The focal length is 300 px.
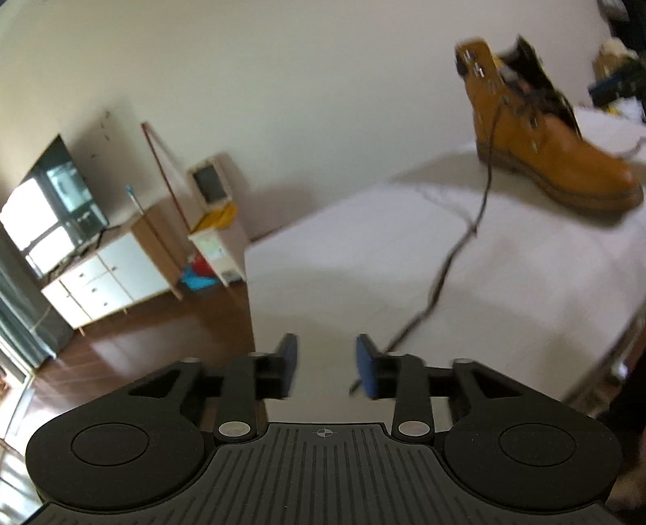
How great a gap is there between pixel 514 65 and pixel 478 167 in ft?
0.559

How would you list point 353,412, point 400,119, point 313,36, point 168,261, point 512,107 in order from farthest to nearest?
point 168,261 → point 400,119 → point 313,36 → point 512,107 → point 353,412

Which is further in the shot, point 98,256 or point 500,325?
point 98,256

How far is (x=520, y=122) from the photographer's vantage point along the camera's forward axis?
26.2cm

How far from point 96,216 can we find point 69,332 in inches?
58.38

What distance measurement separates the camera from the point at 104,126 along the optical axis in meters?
1.407

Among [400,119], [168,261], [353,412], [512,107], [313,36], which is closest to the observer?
[353,412]

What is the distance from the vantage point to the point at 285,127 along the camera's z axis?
60.19 inches

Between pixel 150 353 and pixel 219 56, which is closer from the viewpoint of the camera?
pixel 219 56

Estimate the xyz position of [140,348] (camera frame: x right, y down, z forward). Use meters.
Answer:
(-1.148, 0.537, 1.604)

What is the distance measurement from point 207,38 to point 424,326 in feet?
5.636

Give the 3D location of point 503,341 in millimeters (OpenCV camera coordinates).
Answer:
(134, 58, 192)

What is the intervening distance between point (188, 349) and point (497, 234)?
153.9 centimetres

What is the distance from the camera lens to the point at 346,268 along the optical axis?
0.332 m

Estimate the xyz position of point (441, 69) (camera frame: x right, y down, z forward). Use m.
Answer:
(0.640, -1.050, 1.319)

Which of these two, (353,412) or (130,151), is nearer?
(353,412)

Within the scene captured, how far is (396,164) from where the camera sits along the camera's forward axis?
1.665 m

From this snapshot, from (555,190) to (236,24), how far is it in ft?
5.359

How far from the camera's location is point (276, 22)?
1.182m

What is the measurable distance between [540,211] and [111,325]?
2683 millimetres

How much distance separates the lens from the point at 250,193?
174.3cm

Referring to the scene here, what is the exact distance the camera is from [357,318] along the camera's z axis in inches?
10.62

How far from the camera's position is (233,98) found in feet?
4.641
